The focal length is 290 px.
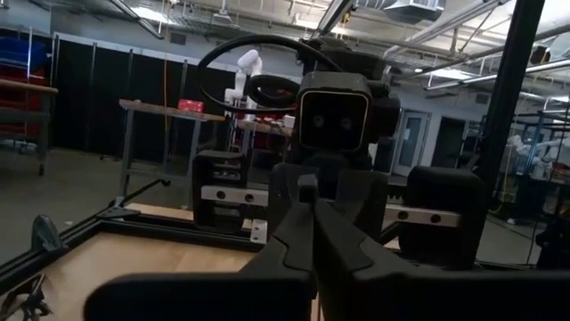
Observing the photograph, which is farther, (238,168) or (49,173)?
(49,173)

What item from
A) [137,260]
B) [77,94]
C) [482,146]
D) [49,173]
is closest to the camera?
[137,260]

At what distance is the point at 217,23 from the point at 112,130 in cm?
220.7

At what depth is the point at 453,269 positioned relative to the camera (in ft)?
0.623

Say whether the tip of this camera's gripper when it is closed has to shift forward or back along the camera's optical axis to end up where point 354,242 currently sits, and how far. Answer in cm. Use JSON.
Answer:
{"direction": "back", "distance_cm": 3.8}

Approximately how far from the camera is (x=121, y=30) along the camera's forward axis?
428.1 centimetres

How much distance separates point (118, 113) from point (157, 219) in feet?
13.451

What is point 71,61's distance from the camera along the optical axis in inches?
155.09

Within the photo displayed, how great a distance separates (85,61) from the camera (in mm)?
3961

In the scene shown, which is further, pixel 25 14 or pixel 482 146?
pixel 25 14

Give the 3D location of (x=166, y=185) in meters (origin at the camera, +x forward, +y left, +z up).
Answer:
(3.395, 1.425, -0.259)

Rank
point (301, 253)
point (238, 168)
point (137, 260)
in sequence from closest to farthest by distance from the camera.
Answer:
point (301, 253) < point (238, 168) < point (137, 260)

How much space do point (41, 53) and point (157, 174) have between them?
8.680ft

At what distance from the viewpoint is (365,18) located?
4394 mm

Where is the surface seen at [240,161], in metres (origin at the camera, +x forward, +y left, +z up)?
(0.209, 0.034, 0.001)

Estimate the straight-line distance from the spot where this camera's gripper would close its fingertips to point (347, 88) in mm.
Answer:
105

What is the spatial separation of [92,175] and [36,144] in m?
0.707

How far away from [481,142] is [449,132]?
184.55 inches

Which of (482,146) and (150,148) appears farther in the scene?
(150,148)

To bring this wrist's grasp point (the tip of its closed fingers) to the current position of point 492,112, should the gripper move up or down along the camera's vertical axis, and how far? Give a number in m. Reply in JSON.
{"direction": "up", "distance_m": 0.117}

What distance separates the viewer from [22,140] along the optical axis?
3.177m

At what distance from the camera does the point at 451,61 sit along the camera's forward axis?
4.556 metres

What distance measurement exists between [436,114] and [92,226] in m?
5.118

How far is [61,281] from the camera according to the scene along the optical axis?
37.9 cm

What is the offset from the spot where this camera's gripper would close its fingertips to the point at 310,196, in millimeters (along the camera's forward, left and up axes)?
(-5, 2, 7)

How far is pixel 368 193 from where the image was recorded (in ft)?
0.557

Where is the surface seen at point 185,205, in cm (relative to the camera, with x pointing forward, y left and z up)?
(281.6, 98.9, -41.5)
